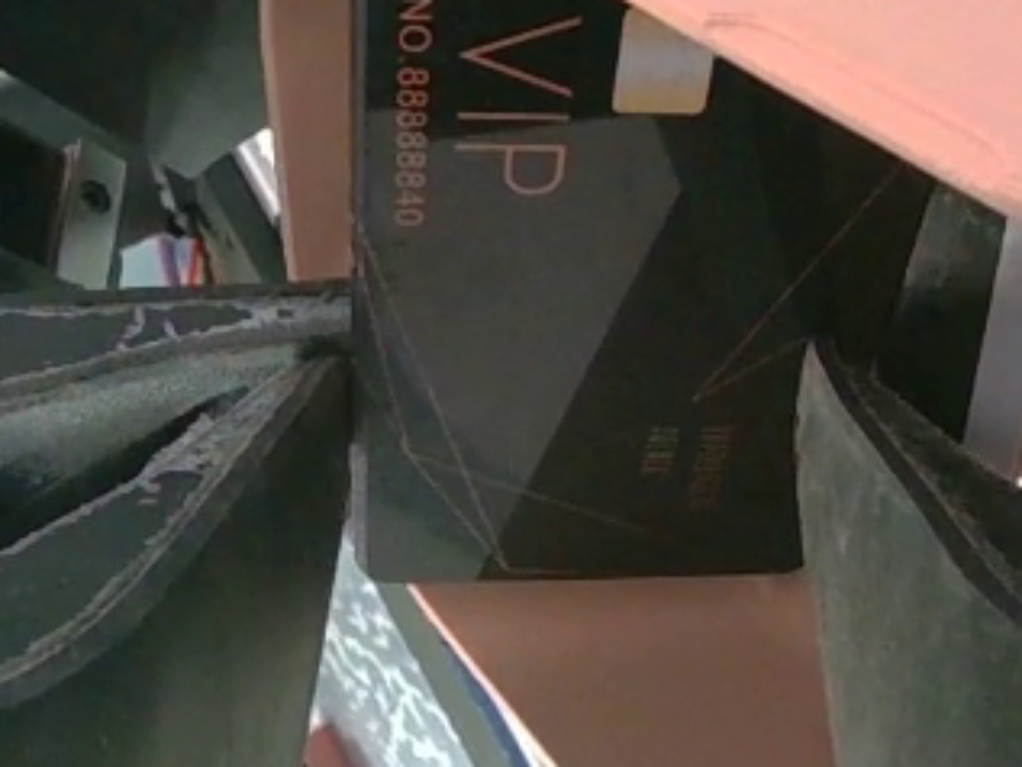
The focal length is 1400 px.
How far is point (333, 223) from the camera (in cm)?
16.1
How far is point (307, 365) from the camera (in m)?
0.14
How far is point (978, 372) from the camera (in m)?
0.14
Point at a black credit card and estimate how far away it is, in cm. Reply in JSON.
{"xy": [633, 230], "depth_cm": 13.5}
